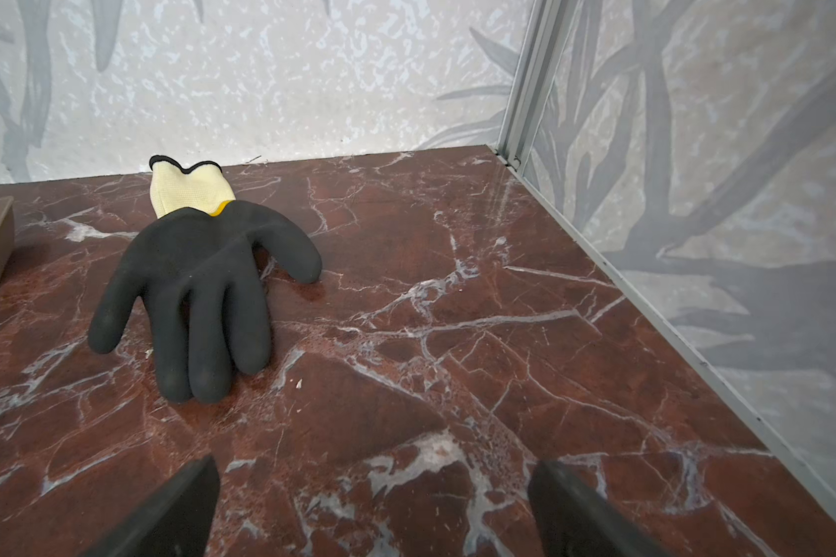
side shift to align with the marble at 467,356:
6.1 centimeters right
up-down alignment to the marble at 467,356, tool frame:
5.0 centimeters down
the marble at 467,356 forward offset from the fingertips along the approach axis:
11.4 centimeters
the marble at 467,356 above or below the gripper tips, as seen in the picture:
above
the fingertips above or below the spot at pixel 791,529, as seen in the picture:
above
